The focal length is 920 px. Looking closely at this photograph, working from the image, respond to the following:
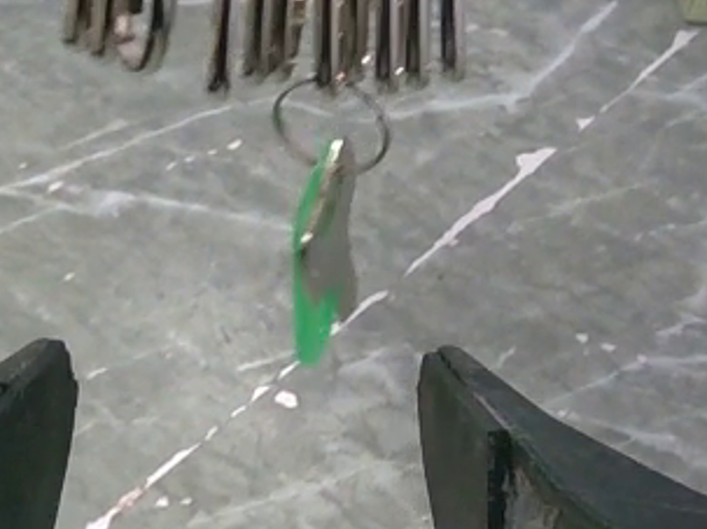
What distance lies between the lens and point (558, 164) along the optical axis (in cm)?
42.5

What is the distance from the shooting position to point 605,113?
445 millimetres

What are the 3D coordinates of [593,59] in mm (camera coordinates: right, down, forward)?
(119, -102, 465)

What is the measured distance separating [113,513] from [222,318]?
0.290 feet

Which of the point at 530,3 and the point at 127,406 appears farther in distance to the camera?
the point at 530,3

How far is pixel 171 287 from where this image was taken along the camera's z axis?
14.78 inches

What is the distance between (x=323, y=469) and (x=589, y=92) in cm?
23.2

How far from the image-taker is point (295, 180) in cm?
41.0

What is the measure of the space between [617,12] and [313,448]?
28.8 cm

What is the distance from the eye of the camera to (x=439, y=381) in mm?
126

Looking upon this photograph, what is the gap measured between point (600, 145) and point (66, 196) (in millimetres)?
245

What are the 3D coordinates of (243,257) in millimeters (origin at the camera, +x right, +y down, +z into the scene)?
(-47, -3, 386)

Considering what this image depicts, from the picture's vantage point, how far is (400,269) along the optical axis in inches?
15.27

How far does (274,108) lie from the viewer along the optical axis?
43.0 centimetres

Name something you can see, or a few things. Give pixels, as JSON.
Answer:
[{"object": "keyring", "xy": [327, 224]}]

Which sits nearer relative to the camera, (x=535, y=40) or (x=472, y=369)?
(x=472, y=369)

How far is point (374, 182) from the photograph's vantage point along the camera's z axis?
1.354ft

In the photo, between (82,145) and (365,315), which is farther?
(82,145)
